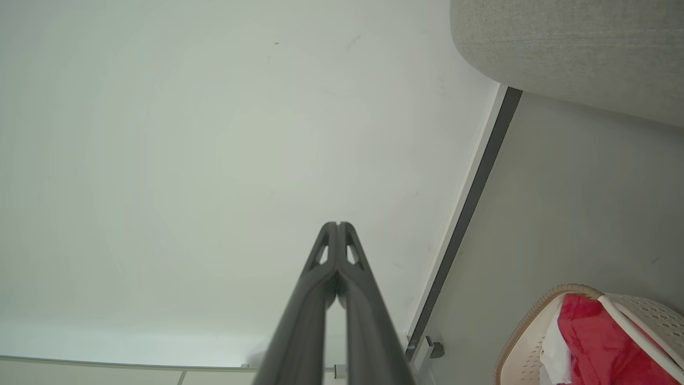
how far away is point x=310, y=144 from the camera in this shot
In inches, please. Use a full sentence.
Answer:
From the lens, point x=310, y=144 is about 26.3 in away.
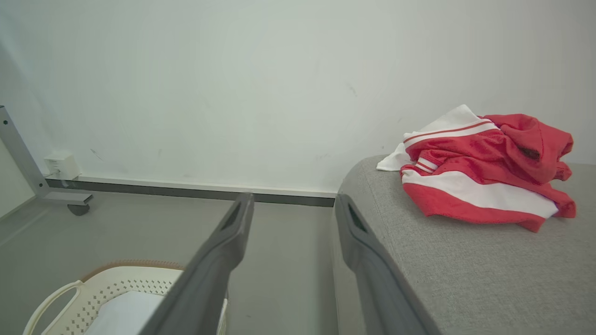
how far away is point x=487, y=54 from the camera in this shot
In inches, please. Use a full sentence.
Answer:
From the lens, point x=487, y=54 is about 22.4 in away.
